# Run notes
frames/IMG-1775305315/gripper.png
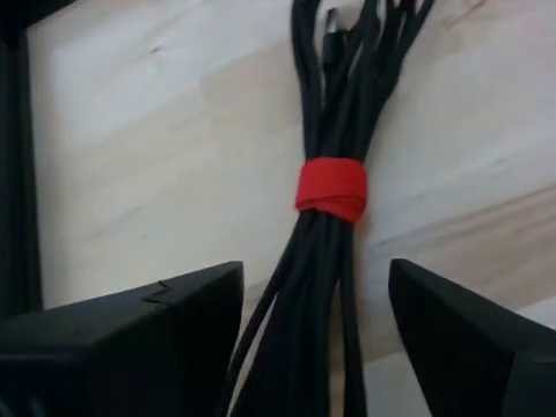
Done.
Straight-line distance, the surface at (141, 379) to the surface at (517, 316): 65 mm.
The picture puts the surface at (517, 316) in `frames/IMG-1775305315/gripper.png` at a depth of 68 mm.
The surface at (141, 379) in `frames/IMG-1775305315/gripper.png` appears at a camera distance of 50 mm.
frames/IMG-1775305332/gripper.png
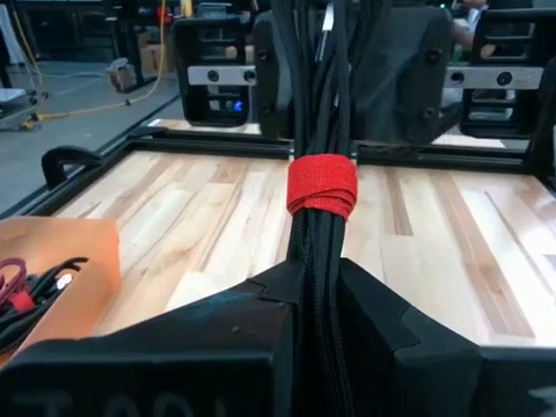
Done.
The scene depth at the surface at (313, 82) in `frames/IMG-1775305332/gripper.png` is 116 mm.
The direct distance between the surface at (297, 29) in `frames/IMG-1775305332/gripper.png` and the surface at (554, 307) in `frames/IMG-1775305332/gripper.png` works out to 406 mm.
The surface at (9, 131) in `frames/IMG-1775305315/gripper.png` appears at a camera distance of 176 mm.
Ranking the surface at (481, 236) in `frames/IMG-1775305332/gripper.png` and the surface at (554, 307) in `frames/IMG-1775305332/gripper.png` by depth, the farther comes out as the surface at (481, 236) in `frames/IMG-1775305332/gripper.png`.
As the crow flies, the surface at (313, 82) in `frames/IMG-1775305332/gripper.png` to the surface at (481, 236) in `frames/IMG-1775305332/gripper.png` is 448 mm.
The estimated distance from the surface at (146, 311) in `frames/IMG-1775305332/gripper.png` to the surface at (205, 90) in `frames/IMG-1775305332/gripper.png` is 247 mm.
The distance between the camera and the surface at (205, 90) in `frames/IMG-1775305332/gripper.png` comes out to 211 mm.
